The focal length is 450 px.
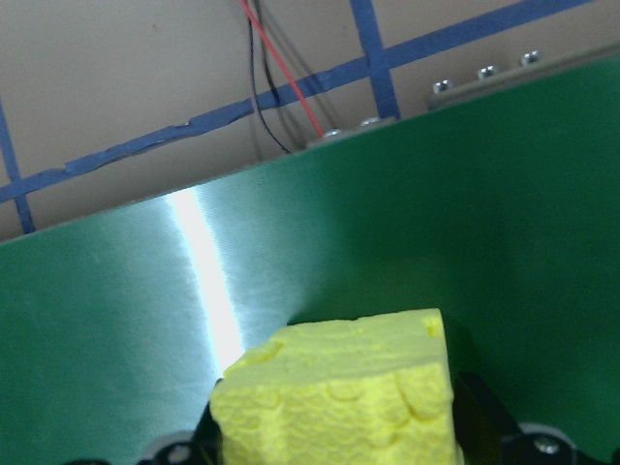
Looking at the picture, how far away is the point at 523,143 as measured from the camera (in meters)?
0.149

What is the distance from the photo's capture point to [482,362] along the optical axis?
0.528 feet

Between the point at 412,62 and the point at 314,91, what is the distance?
0.051 meters

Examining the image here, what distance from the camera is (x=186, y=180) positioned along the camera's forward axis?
261 millimetres

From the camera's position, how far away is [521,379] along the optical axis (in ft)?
0.520

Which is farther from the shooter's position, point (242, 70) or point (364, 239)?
point (242, 70)

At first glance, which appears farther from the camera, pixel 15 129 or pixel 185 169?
pixel 15 129

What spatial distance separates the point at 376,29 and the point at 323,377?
174mm

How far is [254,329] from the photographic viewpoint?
182 millimetres

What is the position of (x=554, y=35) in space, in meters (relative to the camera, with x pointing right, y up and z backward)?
(0.109, 0.089, -0.202)

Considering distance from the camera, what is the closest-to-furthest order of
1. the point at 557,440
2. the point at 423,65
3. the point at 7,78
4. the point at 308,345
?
the point at 557,440 → the point at 308,345 → the point at 423,65 → the point at 7,78

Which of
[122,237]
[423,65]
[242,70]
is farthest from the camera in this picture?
[242,70]

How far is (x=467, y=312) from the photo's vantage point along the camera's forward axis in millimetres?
161

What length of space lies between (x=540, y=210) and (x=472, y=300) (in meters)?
0.038

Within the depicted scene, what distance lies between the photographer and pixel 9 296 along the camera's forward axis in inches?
8.33

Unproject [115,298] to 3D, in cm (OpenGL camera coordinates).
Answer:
(-8.7, -2.9, -19.6)

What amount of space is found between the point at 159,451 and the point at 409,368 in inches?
2.57

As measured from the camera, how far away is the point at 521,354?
15.8 cm

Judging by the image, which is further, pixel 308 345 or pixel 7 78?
pixel 7 78

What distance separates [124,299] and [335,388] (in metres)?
0.117

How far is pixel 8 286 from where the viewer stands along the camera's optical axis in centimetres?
21.0

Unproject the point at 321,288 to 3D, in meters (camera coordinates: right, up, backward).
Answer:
(0.003, -0.022, -0.173)

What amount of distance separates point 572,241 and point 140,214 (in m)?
0.163
